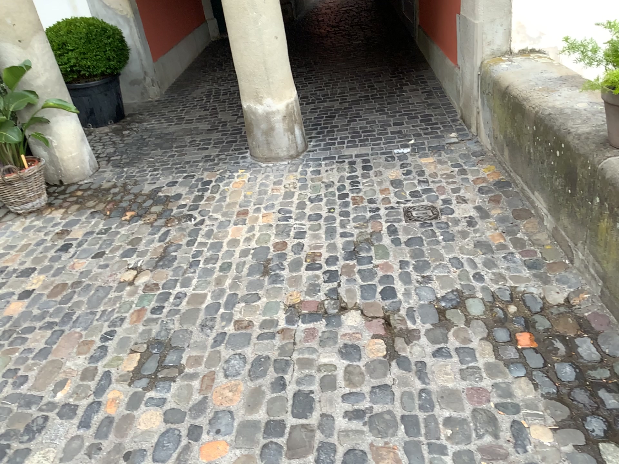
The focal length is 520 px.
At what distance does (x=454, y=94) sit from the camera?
4254 millimetres

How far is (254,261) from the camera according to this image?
9.20 feet

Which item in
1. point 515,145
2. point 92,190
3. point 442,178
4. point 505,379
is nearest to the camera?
point 505,379

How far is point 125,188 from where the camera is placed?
385 centimetres

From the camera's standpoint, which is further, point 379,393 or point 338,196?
point 338,196

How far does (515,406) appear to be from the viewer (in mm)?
1791

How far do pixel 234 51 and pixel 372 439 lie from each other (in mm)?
2759

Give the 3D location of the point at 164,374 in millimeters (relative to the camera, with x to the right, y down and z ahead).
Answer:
(-576, 588, 2135)

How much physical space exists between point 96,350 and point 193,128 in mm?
2891

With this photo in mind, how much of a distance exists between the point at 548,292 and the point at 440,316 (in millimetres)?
496

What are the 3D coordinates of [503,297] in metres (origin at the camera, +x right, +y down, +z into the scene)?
(0.88, 0.29, 2.29)

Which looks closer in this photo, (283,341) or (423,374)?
(423,374)

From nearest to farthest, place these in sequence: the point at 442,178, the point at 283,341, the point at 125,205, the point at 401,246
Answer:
the point at 283,341 → the point at 401,246 → the point at 442,178 → the point at 125,205

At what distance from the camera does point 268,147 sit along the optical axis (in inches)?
151

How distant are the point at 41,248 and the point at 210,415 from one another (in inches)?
74.5

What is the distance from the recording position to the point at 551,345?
2008 millimetres

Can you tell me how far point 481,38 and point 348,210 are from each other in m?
1.48

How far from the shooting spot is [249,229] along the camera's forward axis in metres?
3.10

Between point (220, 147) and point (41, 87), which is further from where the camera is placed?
point (220, 147)

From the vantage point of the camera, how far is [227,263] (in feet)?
9.24

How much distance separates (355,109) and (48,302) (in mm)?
2949

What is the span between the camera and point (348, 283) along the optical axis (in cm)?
252

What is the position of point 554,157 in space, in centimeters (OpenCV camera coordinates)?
(118, -36, 244)
